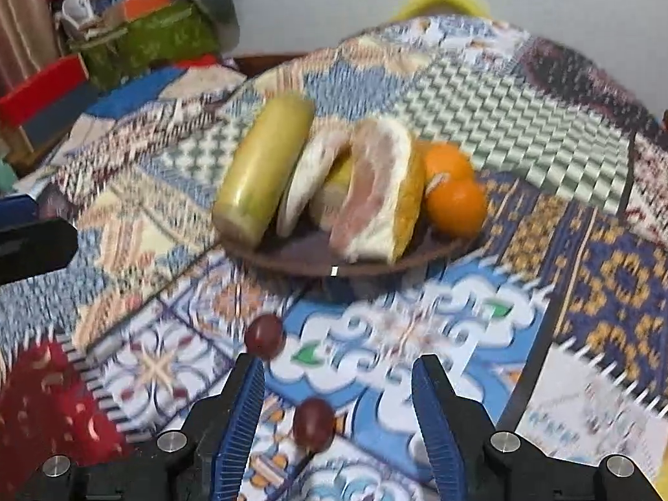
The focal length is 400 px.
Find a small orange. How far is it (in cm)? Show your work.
Location: (456, 206)
Edges: (456, 179), (456, 237)
Size in the image = 237 - 179 = 58 px
True size ~ 3.5 cm
Distance = focal length * true size / size in the image = 400 * 3.5 / 58 = 24.1 cm
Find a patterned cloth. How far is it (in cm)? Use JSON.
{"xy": [592, 341], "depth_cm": 18.7}
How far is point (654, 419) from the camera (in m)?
0.157
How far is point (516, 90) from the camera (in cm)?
40.9
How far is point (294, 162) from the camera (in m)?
0.247
